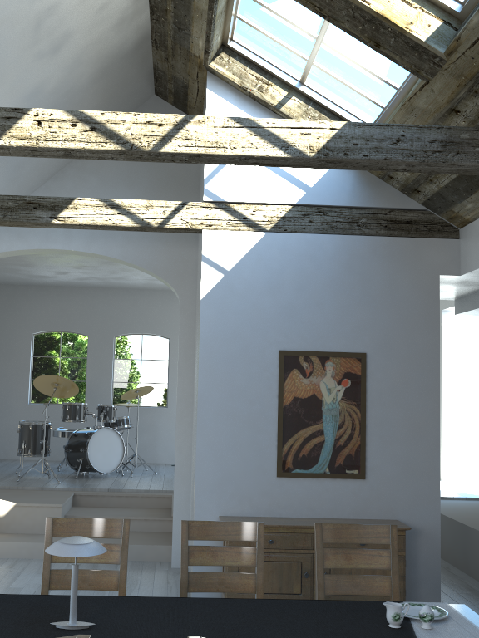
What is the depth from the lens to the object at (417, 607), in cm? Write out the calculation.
Edges: (403, 610), (448, 612)
True span parallel to the image plane ≈ 20.6 cm
Span in pixels = √((448 - 403)² + (612 - 610)²) = 45 px
Focal length ≈ 740 px
Distance from the camera = focal length · true span / span in pixels = 740 · 20.6 / 45 = 338.8 cm
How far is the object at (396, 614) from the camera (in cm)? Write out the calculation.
Edges: (396, 602), (396, 628)
True span parallel to the image plane ≈ 11.2 cm
Span in pixels = 628 - 602 = 26 px
Distance from the camera = focal length · true span / span in pixels = 740 · 11.2 / 26 = 318.8 cm
